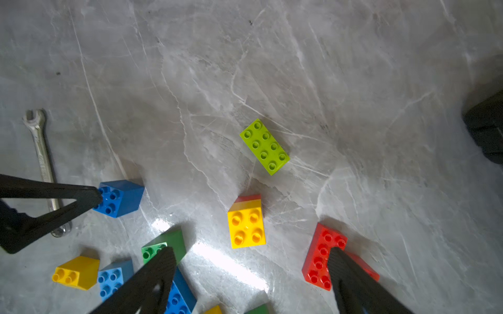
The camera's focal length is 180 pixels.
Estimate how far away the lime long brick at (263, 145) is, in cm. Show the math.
Real size ≈ 6.2 cm
Endpoints: (248, 126), (281, 167)
Size in pixels = √((281 - 248)² + (167 - 126)²) = 53 px
Distance = focal length × real size / size in pixels = 180 × 6.2 / 53 = 21.1 cm
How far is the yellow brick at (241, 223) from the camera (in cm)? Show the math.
Real size ≈ 3.1 cm
Endpoints: (228, 226), (262, 221)
Size in pixels = √((262 - 228)² + (226 - 221)²) = 34 px
Distance = focal length × real size / size in pixels = 180 × 3.1 / 34 = 16.4 cm
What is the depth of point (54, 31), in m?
0.264
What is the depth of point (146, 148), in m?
0.249
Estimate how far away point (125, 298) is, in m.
0.063
